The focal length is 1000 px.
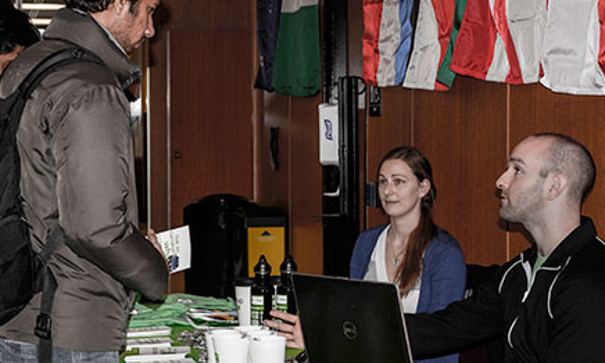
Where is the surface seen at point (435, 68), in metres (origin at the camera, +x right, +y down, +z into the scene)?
(0.59, -0.50, 4.48)

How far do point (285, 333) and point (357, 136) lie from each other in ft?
9.74

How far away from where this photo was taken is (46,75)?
2.08 meters

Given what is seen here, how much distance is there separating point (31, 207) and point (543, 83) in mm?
2139

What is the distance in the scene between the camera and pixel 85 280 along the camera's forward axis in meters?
2.08

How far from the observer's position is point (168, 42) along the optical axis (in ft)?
29.5

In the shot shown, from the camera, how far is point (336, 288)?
2.35 metres

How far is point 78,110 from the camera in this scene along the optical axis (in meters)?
2.01

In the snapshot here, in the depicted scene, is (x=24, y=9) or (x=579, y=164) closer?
(x=579, y=164)

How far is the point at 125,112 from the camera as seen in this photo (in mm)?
2107

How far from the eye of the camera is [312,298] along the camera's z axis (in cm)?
243

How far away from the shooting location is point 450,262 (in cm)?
345

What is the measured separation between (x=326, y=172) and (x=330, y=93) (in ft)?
3.32

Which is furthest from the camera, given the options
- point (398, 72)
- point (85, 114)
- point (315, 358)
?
point (398, 72)

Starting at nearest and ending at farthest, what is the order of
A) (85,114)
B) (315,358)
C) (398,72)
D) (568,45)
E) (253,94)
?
(85,114) → (315,358) → (568,45) → (398,72) → (253,94)

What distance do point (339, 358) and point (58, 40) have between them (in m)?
0.98

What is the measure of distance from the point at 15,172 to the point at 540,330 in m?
1.41

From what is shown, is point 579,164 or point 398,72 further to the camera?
point 398,72

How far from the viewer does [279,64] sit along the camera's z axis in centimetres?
705

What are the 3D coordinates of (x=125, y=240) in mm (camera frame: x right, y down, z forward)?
(-362, 121, 2032)

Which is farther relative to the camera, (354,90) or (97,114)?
(354,90)

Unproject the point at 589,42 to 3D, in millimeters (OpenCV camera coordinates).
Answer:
(948, -461, 3375)

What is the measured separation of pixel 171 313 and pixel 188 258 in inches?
19.8
